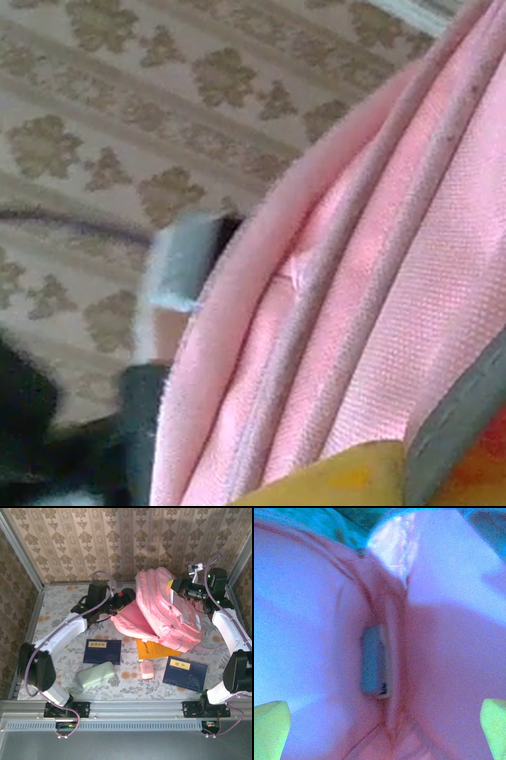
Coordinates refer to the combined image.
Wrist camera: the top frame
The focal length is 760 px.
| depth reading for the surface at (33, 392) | 32 cm |
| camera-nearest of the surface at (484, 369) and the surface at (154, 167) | the surface at (484, 369) |
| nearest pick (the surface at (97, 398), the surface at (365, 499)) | the surface at (365, 499) |
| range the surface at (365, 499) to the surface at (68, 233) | 77 cm |
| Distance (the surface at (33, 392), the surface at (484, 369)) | 27 cm |
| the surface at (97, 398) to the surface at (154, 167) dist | 25 cm |
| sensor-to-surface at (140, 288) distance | 84 cm |
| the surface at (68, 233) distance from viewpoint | 82 cm |
